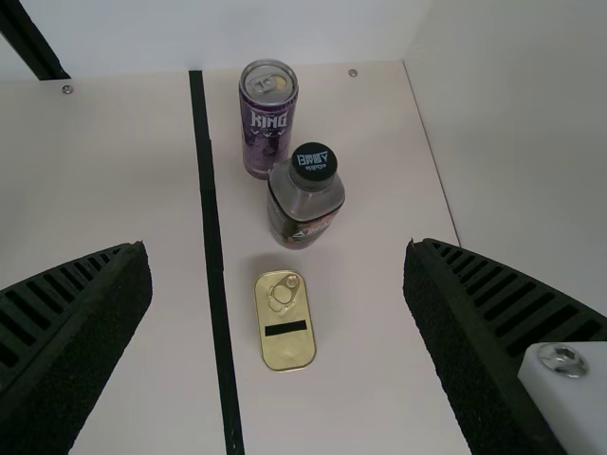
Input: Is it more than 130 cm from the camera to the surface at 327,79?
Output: No.
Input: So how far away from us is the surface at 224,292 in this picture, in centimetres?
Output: Estimated at 42.9 cm.
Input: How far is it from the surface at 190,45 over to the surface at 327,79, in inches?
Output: About 7.7 in.
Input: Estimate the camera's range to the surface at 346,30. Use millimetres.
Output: Looks like 507 mm.
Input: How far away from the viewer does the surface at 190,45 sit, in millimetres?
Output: 484 mm.
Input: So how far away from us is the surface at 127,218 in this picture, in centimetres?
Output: Somewhere near 44.4 cm.
